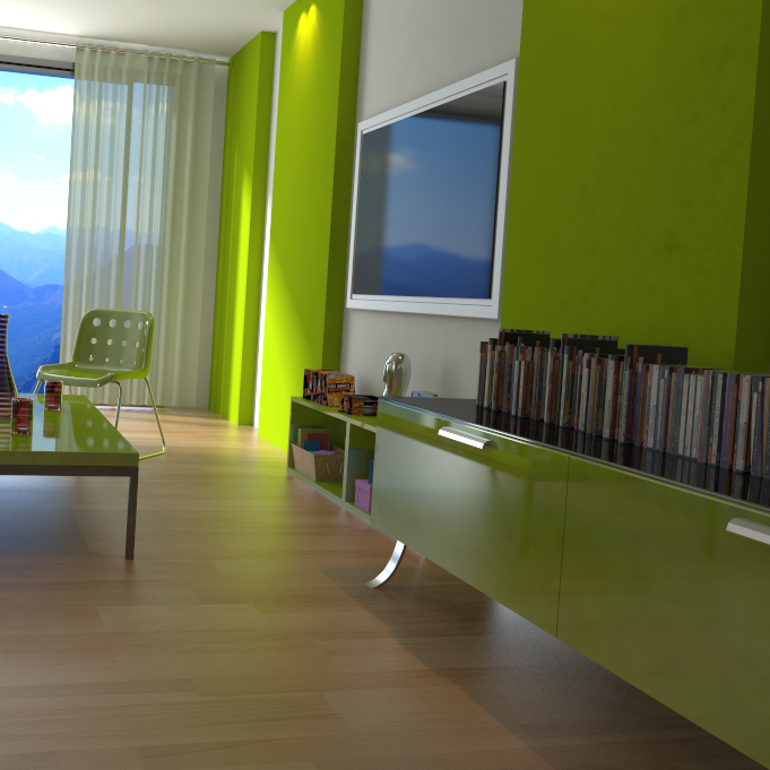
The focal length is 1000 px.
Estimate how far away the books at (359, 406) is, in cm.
446.7
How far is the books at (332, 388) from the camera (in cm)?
486.1
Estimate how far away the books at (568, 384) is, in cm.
264.3
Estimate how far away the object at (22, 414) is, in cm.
350.1
